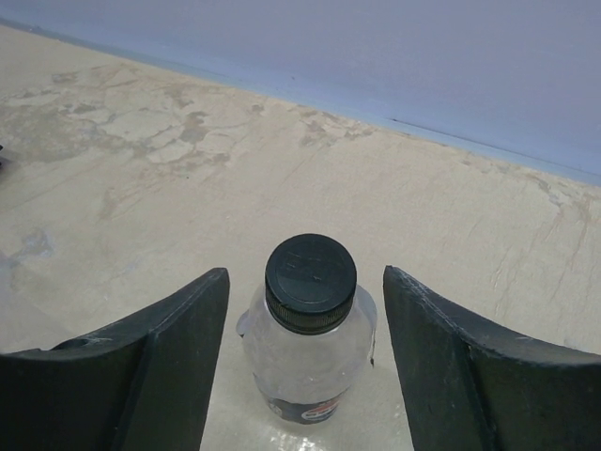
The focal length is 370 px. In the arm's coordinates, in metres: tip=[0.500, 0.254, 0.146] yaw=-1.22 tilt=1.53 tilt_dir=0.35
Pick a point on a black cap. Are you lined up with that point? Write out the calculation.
Black cap: pixel (310, 272)
Going straight down, the gripper lands at: (304, 275)
Error right in the image: about 0.002 m
Error up in the image: about -0.015 m
Image right, in the arm's axes = (cos(yaw), sin(yaw)) = (cos(-1.22), sin(-1.22)) = (0.344, -0.939)
Image up, in the arm's axes = (-sin(yaw), cos(yaw)) = (0.939, 0.344)
Move = error right * image right + error up * image up = 0.002 * (0.344, -0.939) + (-0.015) * (0.939, 0.344) = (-0.013, -0.007) m
Goal = tip + move = (0.500, 0.254) + (-0.013, -0.007) = (0.487, 0.247) m
Distance to move = sqrt((-0.013)^2 + (-0.007)^2) = 0.015 m
Lined up (within 0.02 m)? 0.015 < 0.02, so yes
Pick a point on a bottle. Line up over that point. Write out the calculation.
Bottle: pixel (305, 329)
Going straight down, the gripper lands at: (304, 275)
Error right in the image: about 0.000 m
Error up in the image: about -0.028 m
Image right, in the arm's axes = (cos(yaw), sin(yaw)) = (cos(-1.22), sin(-1.22)) = (0.344, -0.939)
Image up, in the arm's axes = (-sin(yaw), cos(yaw)) = (0.939, 0.344)
Move = error right * image right + error up * image up = 0.000 * (0.344, -0.939) + (-0.028) * (0.939, 0.344) = (-0.026, -0.010) m
Goal = tip + move = (0.500, 0.254) + (-0.026, -0.010) = (0.474, 0.244) m
Distance to move = sqrt((-0.026)^2 + (-0.010)^2) = 0.028 m
Lined up already (within 0.02 m)? 0.028 >= 0.02, so no
